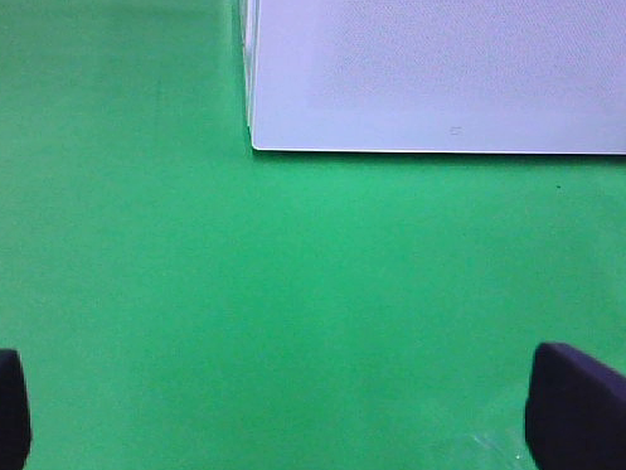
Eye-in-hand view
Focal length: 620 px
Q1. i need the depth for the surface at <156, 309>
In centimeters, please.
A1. 43.7

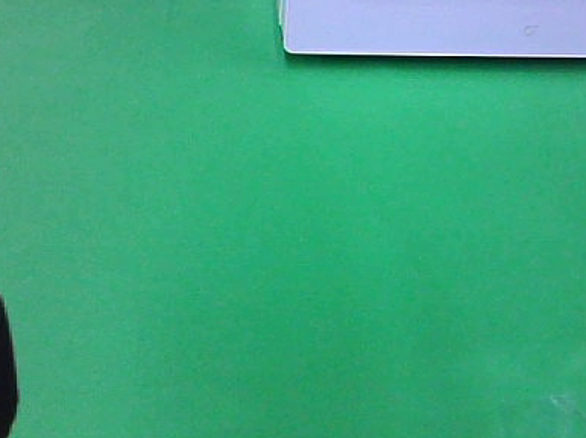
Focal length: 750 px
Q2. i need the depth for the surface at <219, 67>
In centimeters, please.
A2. 54.7

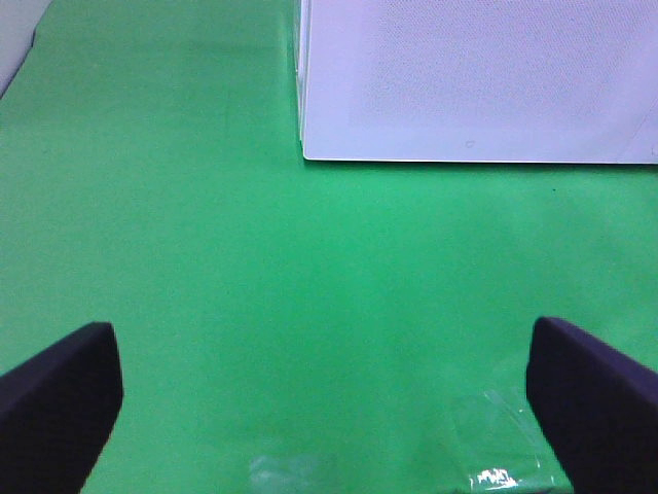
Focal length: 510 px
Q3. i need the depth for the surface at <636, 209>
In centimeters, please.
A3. 54.7

